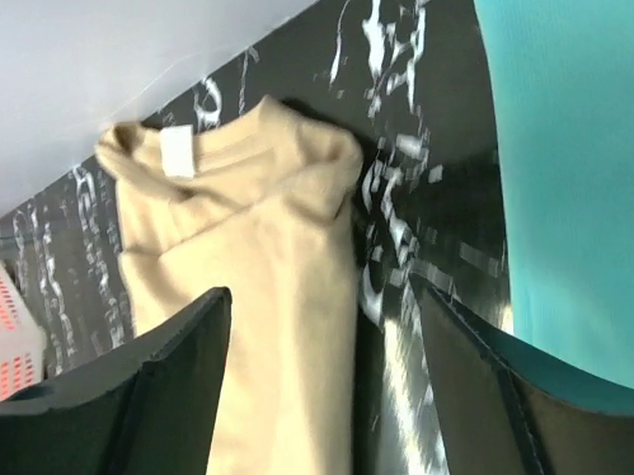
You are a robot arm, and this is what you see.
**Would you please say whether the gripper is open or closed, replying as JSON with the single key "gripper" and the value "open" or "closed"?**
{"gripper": "open"}

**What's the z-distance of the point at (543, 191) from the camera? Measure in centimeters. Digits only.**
14.3

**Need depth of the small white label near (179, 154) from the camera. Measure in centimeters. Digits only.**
31.2

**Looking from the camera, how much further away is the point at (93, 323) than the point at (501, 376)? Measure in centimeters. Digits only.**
39.8

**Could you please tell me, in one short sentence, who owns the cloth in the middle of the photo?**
I'm sorry, but I can't tell from the photo who owns the cloth.

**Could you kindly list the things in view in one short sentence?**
I can see a beige cloth with a small white tag, a black surface with white veins, a teal item, a pale grey item, a red and white item, and two dark gripper fingers.

